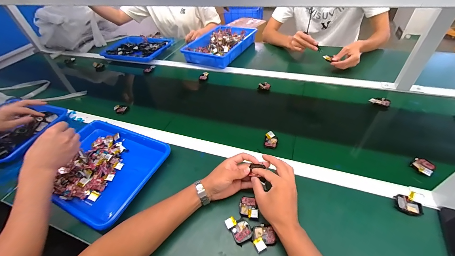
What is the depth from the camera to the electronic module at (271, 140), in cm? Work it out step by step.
Edges: (271, 130), (271, 148)
Physical span across the view ≈ 5.3 cm
Span in the image = 148 − 130 = 18 px
Focal length ≈ 200 px
Depth = focal length × physical span / span in the image = 200 × 5.3 / 18 = 58.9 cm
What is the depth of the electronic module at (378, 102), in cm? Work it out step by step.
Edges: (369, 99), (389, 105)
Physical span across the view ≈ 7.1 cm
Span in the image = √((389 − 369)² + (105 − 99)²) = 21 px
Depth = focal length × physical span / span in the image = 200 × 7.1 / 21 = 67.6 cm
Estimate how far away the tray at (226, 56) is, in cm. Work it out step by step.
Edges: (193, 63), (252, 28)
Physical span across the view ≈ 35.1 cm
Span in the image = √((252 − 193)² + (63 − 28)²) = 69 px
Depth = focal length × physical span / span in the image = 200 × 35.1 / 69 = 101.7 cm
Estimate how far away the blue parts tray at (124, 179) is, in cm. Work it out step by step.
Edges: (129, 130), (90, 227)
Physical span across the view ≈ 29.5 cm
Span in the image = √((129 − 90)² + (227 − 130)²) = 105 px
Depth = focal length × physical span / span in the image = 200 × 29.5 / 105 = 56.2 cm
